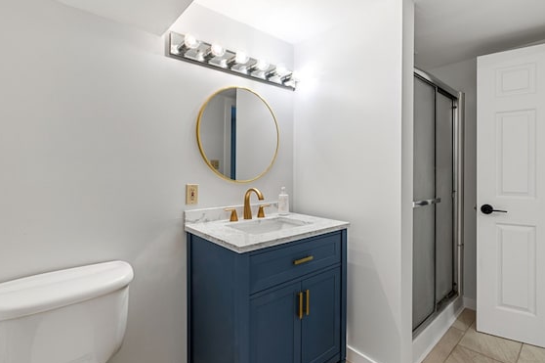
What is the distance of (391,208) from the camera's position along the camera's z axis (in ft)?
5.26

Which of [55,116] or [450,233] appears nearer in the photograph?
[55,116]

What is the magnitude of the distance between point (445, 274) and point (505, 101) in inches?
57.1

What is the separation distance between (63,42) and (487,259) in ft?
9.93

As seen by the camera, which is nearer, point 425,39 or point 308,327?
point 308,327

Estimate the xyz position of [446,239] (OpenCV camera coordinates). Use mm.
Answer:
(1501, 495, 2322)

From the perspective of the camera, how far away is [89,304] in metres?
1.14

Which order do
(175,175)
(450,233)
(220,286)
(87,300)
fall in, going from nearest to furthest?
(87,300) → (220,286) → (175,175) → (450,233)

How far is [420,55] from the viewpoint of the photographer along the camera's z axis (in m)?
2.41

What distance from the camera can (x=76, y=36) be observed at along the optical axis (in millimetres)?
1352

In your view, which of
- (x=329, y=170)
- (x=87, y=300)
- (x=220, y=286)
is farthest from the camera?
(x=329, y=170)

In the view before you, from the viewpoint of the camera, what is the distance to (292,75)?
212cm

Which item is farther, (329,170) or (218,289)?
(329,170)

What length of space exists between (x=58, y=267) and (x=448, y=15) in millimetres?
2607

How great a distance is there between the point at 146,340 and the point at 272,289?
79 centimetres

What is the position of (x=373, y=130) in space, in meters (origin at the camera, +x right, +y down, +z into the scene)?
(0.63, -0.31, 1.69)

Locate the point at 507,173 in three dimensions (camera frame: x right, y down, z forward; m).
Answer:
(1.79, -0.06, 2.04)

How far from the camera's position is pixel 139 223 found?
1.53 metres

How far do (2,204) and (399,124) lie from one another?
1909mm

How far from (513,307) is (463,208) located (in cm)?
87

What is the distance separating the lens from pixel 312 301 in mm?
1521

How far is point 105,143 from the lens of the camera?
4.68ft

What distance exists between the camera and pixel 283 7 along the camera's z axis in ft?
5.67
